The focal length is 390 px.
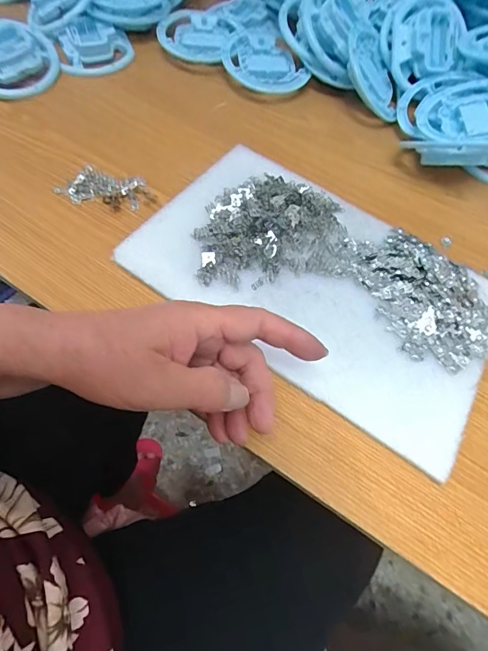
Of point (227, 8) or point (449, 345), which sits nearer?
point (449, 345)

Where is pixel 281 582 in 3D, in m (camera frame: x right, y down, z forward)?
(0.041, 0.282, 0.429)

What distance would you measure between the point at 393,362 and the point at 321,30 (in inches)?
14.56

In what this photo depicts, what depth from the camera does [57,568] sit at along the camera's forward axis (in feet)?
0.866

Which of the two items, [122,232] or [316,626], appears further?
[316,626]

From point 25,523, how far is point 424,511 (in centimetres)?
27.8

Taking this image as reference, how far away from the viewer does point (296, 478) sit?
0.272 metres

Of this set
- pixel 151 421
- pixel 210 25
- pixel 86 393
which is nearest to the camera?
pixel 86 393

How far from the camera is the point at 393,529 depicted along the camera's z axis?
25.9 cm

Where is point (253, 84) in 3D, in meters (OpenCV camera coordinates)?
(0.010, -0.269, 0.435)

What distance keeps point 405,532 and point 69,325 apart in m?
0.249

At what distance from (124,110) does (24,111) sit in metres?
0.104

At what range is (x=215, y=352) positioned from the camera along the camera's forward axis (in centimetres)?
24.6

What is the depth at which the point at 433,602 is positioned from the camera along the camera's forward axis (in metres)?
0.859

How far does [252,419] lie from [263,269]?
0.455ft

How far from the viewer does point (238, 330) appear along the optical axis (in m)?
0.230

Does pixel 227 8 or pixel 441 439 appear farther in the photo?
pixel 227 8

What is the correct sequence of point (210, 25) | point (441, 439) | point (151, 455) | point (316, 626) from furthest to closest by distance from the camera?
point (151, 455) > point (210, 25) > point (316, 626) > point (441, 439)

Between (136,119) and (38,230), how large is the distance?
0.180m

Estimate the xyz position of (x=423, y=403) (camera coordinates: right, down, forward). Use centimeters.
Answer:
(13.5, 5.9, 29.5)

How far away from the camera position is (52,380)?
0.716 feet

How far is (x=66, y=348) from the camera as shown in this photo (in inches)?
8.22

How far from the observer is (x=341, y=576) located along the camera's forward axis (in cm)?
42.1
